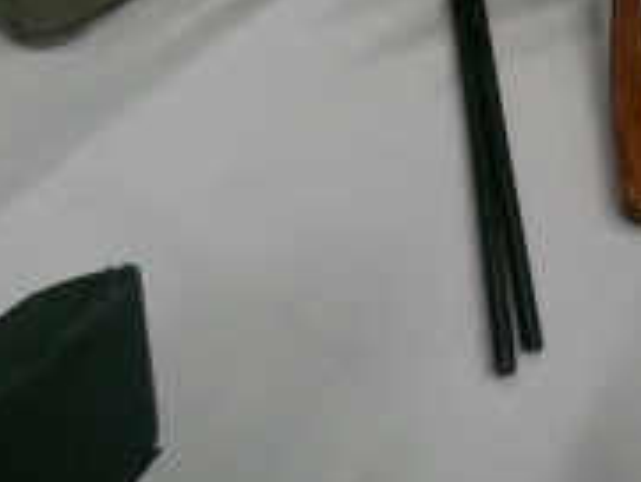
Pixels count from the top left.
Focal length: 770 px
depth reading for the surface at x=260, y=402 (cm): 15
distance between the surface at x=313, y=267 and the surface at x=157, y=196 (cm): 4
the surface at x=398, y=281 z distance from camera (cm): 17
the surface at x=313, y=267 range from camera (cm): 17
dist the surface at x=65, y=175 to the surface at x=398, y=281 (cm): 8
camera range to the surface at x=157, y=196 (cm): 18
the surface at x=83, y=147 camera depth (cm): 19
